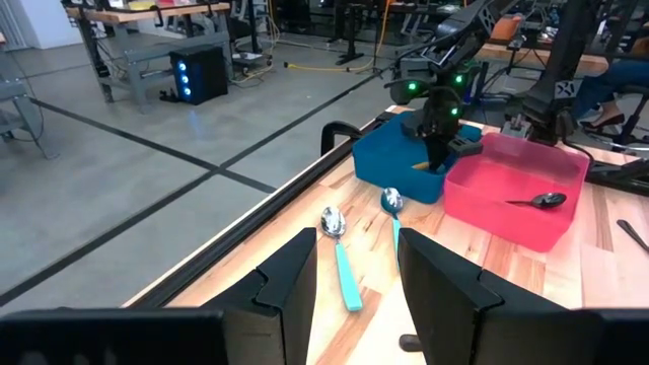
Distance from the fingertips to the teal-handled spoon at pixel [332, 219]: 41.7 cm.
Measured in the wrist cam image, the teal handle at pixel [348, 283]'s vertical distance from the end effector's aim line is 20.7 cm down.
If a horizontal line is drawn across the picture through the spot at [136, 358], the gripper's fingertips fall above it.
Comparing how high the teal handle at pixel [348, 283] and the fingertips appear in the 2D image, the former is lower.
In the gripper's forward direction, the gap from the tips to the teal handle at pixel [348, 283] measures 25.8 cm.
